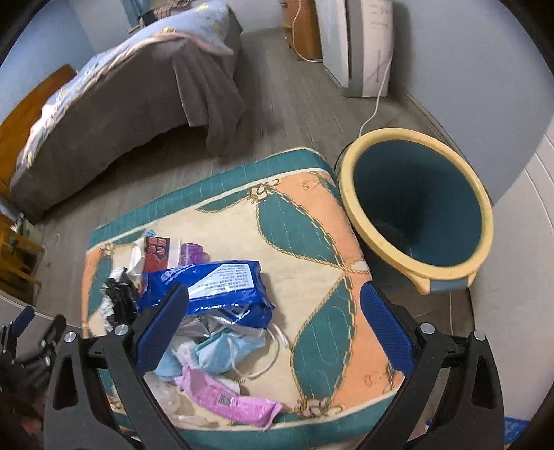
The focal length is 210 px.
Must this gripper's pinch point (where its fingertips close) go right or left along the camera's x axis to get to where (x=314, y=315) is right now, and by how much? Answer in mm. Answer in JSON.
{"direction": "right", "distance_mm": 43}

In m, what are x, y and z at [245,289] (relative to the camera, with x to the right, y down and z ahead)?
(-0.028, 0.061, 0.200)

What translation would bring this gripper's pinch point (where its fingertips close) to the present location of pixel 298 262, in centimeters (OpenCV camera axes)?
(2.8, 0.6, 12.1)

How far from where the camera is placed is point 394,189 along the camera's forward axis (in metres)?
0.38

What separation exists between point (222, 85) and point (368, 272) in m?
0.74

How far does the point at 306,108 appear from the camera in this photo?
0.80 metres

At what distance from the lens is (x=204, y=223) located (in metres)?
0.31

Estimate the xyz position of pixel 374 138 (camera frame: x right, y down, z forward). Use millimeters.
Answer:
(158, -139, 289)

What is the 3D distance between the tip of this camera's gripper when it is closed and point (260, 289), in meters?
0.08

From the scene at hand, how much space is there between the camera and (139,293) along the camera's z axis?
8.95 inches

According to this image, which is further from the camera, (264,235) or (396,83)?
(396,83)

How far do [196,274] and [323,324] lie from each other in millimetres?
149

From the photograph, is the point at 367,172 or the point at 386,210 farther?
the point at 386,210

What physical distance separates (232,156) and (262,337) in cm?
64.0

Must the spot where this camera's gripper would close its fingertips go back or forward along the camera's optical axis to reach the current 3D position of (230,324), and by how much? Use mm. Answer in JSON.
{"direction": "forward", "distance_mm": 61}

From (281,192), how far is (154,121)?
626 millimetres

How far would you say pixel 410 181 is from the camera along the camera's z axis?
0.35 metres

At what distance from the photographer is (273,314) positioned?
22.8 cm

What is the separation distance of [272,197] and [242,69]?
141.7cm

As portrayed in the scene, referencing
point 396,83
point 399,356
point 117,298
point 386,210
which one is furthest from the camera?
point 396,83

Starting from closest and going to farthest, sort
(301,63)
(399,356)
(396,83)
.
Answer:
1. (399,356)
2. (396,83)
3. (301,63)

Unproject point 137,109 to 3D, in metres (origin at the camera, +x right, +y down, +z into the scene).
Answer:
(-0.484, -0.413, 0.554)

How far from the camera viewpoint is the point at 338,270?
23.3cm

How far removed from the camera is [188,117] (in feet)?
1.88

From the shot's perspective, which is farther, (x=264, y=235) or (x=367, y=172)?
(x=367, y=172)

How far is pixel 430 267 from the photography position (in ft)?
0.60

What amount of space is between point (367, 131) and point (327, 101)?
267 millimetres
